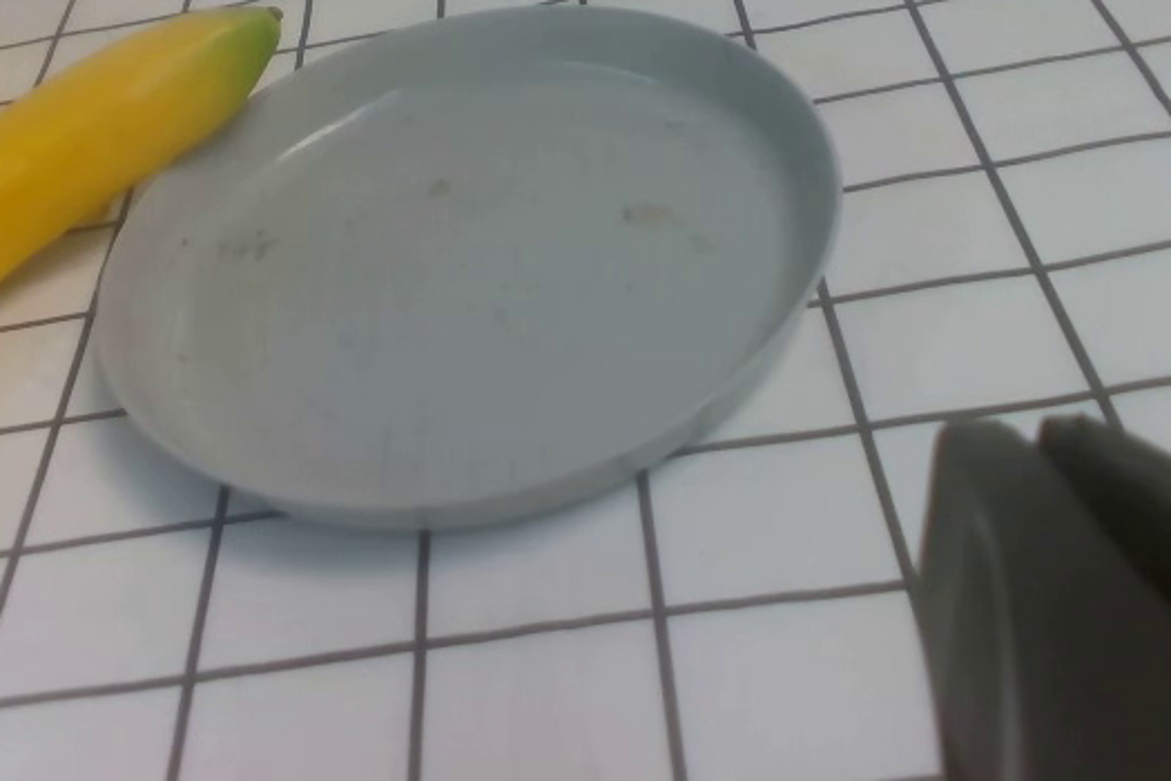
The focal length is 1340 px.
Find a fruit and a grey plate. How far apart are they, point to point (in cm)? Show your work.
Fruit: at (152, 94), depth ≈ 36.7 cm
Grey plate: at (500, 251), depth ≈ 34.3 cm
Difference in the image plane ≈ 10.4 cm
Depth difference = 36.7 − 34.3 = 2.4 cm
Distance = √(difference in the image plane² + depth difference²) = √(10.4² + 2.4²) = 10.7 cm
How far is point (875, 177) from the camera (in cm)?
34.1
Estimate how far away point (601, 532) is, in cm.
27.4
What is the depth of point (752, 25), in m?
0.403
